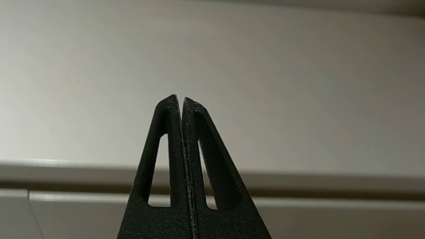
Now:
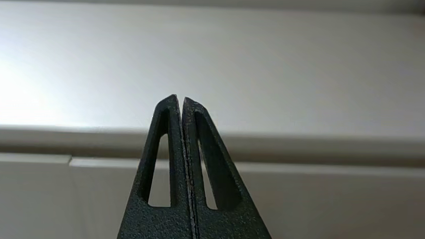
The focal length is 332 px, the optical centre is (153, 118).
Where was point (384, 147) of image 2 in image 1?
[392, 180]
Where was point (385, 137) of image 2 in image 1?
[395, 169]
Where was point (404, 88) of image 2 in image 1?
[410, 106]
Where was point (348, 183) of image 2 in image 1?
[347, 215]
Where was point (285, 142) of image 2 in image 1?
[284, 175]
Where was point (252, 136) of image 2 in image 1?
[247, 168]
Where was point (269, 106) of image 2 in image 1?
[266, 129]
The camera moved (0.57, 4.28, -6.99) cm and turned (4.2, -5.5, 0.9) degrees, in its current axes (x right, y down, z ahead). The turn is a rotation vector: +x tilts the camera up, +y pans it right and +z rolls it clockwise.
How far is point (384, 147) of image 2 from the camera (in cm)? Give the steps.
In image 1: (392, 180)
Lens distortion: small
Without the rotation = (392, 180) rotated by (-4.2, 5.5, -0.9) degrees = (450, 207)
Parallax in x = 450 - 384 = 66 px
Pixels from centre = 450 - 153 = 297 px
Depth = (focal length * move right - pixels from centre * move ahead) / parallax = (332 * 0.57 - 297 * (-6.99)) / 66 = (189.24 - (-2076.03)) / 66 = 2265.27 / 66 = 34.3 cm
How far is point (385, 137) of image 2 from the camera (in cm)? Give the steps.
In image 1: (395, 169)
Lens distortion: small
Without the rotation = (395, 169) rotated by (-4.2, 5.5, -0.9) degrees = (453, 195)
Parallax in x = 453 - 385 = 68 px
Pixels from centre = 453 - 153 = 300 px
Depth = (focal length * move right - pixels from centre * move ahead) / parallax = (332 * 0.57 - 300 * (-6.99)) / 68 = (189.24 - (-2097)) / 68 = 2286.24 / 68 = 33.6 cm
